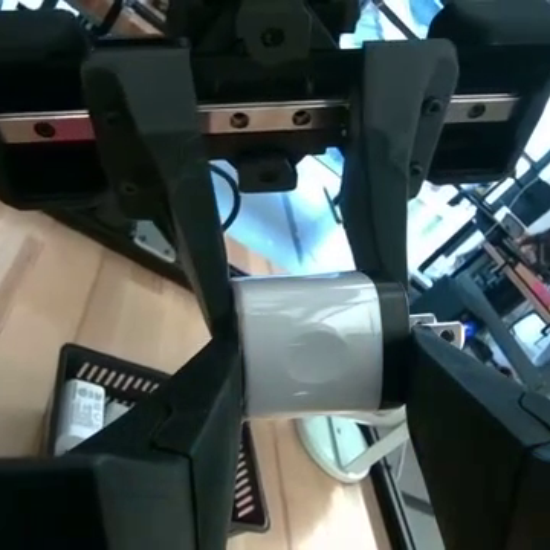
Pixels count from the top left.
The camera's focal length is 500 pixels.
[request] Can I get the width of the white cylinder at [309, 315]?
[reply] 2.8 cm
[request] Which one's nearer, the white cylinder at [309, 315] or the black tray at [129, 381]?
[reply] the white cylinder
